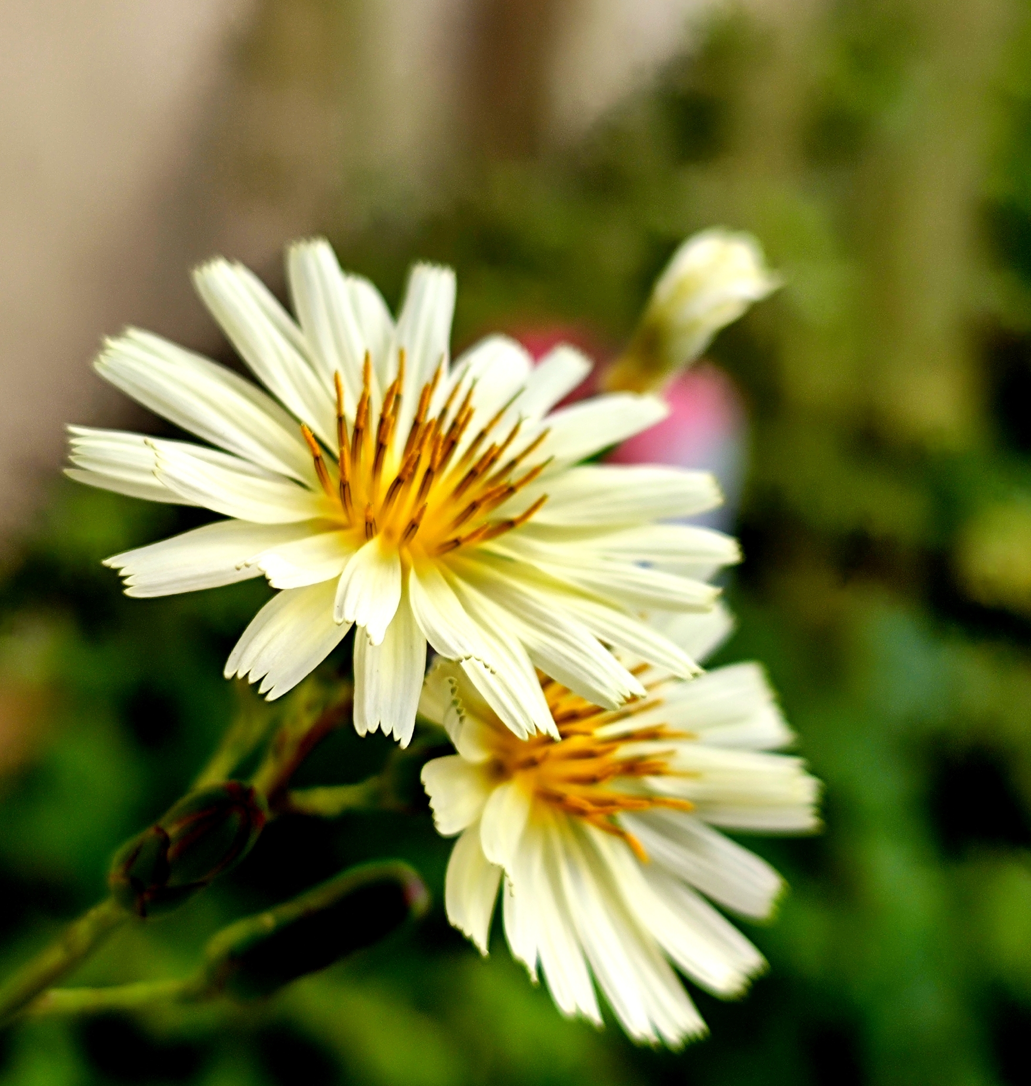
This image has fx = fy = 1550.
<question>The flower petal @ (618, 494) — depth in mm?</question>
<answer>Its depth is about 55 mm.</answer>
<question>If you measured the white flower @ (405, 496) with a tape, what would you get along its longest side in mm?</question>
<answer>Probably 22 mm.</answer>
